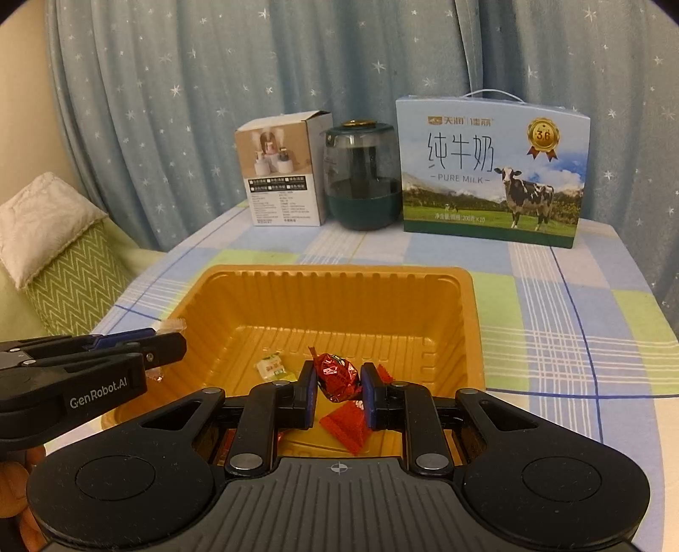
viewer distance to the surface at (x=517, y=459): 5.2 centimeters
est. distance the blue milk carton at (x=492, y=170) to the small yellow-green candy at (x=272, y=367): 36.5 centimeters
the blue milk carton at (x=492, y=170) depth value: 36.8 centimeters
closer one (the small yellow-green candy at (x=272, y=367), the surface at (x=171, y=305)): the small yellow-green candy at (x=272, y=367)
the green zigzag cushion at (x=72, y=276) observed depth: 76.9 centimeters
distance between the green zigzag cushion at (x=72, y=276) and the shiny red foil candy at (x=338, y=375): 108.3 centimeters
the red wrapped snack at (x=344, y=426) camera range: 22.1 centimeters
